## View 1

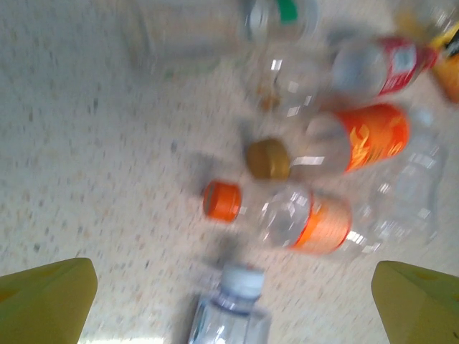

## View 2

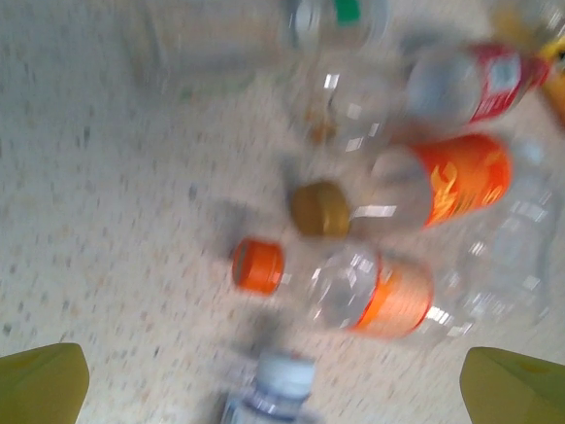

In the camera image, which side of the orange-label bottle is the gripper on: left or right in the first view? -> left
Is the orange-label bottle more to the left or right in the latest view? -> right
